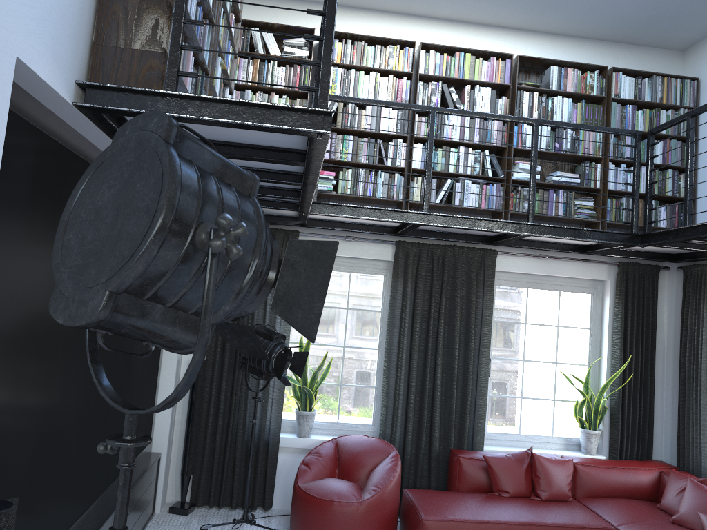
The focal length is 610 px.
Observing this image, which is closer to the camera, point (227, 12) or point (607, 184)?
point (227, 12)

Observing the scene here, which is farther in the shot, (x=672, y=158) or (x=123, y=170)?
(x=672, y=158)

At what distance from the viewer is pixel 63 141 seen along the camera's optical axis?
2469mm

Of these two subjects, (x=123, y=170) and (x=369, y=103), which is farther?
(x=369, y=103)

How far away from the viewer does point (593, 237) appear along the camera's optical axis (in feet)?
15.7

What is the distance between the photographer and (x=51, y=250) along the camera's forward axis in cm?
247

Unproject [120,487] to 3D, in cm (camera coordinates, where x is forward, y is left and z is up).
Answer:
(102, 39, -41)

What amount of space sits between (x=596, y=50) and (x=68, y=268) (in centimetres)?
598

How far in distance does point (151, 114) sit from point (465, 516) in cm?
414

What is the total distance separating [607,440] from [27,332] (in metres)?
5.06

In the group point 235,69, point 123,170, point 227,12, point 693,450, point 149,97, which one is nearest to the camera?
point 123,170

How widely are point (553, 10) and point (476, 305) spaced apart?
2.72 m

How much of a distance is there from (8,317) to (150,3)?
128 centimetres

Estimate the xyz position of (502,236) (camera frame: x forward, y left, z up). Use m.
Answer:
(5.39, -1.31, 0.04)

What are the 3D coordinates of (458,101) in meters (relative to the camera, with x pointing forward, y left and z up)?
(5.46, -0.93, 1.24)

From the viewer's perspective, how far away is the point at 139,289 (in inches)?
37.4

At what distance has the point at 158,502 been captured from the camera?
4.89 metres

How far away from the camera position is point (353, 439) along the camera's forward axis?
5.04 m

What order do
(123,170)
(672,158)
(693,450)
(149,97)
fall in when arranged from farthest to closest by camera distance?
1. (672,158)
2. (693,450)
3. (149,97)
4. (123,170)

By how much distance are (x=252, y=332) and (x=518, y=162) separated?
15.4 feet

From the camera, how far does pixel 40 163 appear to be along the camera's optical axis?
2.28 metres

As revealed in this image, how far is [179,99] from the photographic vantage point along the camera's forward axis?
2.30 metres

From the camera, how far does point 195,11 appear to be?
9.91 ft
